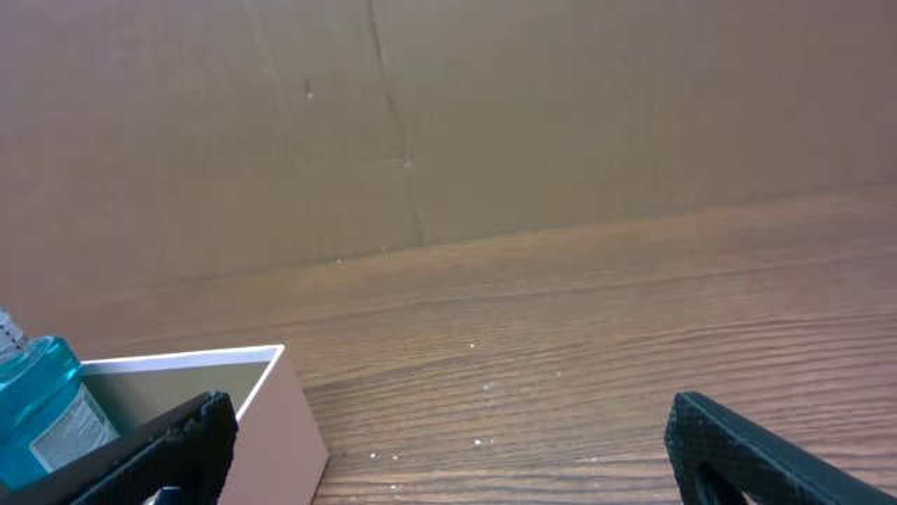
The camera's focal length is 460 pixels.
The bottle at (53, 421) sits 30 cm from the gripper's fingertips.
